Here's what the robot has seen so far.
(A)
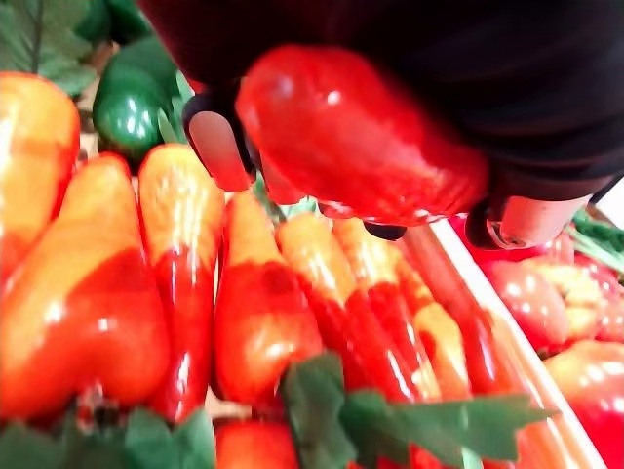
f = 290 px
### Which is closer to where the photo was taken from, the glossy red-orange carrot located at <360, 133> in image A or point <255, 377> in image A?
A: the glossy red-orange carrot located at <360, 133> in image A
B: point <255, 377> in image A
A

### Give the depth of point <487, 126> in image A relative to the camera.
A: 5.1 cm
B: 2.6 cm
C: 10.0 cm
A

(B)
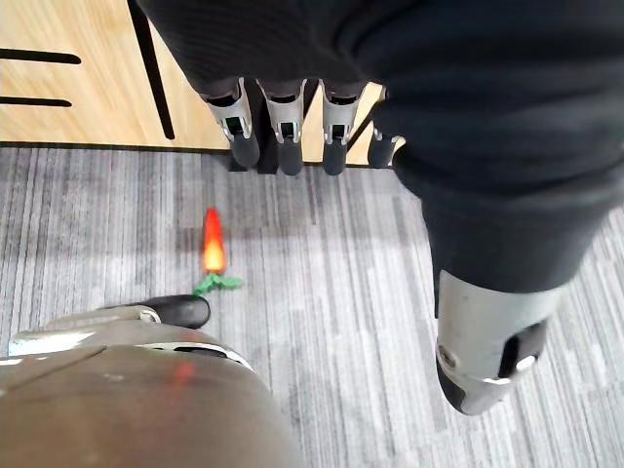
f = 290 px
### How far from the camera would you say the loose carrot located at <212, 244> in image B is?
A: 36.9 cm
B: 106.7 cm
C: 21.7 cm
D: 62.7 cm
D

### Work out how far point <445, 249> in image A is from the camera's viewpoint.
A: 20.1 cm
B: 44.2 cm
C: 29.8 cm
A

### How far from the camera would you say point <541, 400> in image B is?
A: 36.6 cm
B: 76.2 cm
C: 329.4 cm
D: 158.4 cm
B

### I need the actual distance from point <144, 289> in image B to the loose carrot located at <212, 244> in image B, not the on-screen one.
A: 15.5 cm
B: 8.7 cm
A

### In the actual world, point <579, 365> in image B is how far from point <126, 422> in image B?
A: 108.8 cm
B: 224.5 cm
A

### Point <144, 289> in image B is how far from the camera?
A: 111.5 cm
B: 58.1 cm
B

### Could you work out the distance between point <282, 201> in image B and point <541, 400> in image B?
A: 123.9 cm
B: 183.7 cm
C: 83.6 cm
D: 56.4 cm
C

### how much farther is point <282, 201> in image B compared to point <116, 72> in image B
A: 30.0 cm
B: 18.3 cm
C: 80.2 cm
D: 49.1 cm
A

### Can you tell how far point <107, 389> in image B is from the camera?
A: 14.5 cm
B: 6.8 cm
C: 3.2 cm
A

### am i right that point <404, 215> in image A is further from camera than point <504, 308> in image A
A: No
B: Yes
A

